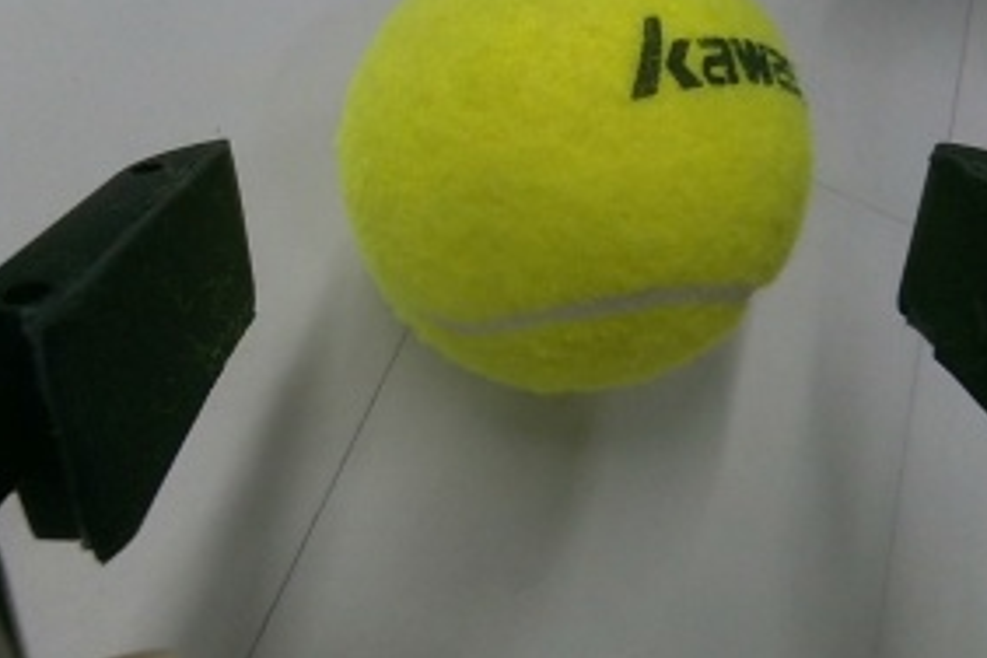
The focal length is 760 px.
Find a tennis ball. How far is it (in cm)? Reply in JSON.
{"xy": [575, 134], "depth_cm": 8.1}
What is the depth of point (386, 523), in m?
0.119
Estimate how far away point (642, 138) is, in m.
0.081
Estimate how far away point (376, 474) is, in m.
0.121
